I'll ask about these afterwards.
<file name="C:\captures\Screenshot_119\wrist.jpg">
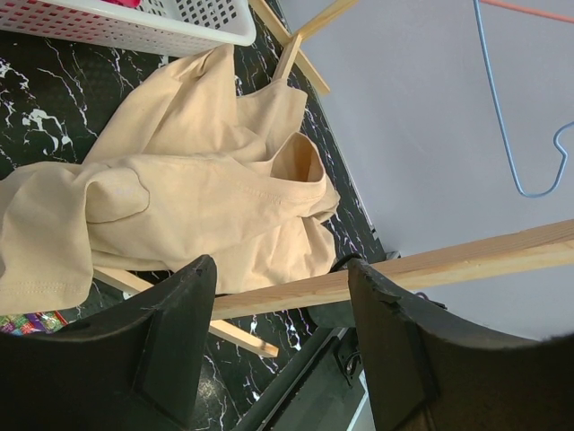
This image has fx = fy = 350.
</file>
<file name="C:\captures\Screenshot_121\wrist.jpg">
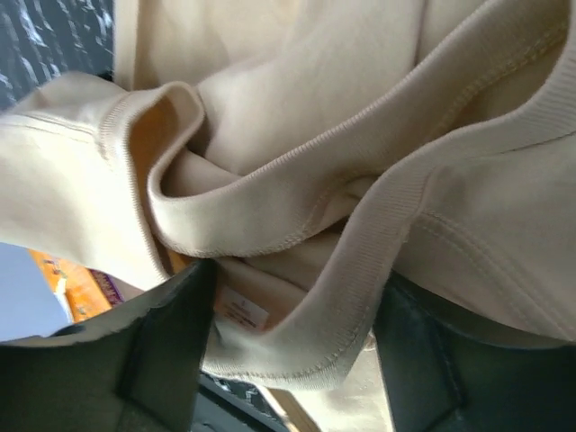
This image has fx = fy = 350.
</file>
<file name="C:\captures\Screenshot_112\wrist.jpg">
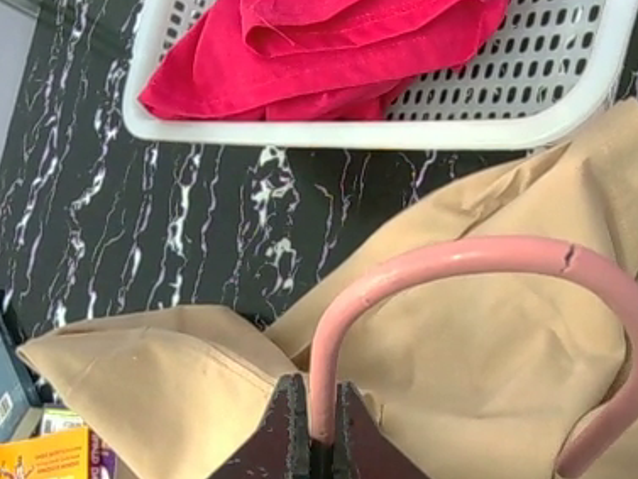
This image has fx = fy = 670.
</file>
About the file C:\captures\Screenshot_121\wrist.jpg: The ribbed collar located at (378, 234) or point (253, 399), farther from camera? point (253, 399)
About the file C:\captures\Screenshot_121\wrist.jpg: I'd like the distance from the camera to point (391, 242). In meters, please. 0.100
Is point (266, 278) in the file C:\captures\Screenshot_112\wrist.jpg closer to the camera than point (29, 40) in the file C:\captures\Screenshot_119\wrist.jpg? no
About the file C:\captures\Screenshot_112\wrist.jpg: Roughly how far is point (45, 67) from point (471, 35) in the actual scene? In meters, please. 0.630
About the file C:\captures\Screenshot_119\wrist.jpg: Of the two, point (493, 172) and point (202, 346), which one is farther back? point (493, 172)
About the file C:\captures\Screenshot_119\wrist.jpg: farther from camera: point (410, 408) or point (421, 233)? point (421, 233)
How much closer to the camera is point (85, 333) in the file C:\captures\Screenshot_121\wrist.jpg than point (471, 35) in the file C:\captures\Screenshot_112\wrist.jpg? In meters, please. 0.317
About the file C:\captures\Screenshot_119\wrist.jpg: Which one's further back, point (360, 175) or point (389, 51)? point (360, 175)
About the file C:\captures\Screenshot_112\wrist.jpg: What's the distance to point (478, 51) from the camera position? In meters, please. 0.424
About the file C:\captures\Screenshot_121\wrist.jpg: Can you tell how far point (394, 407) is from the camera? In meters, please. 0.108
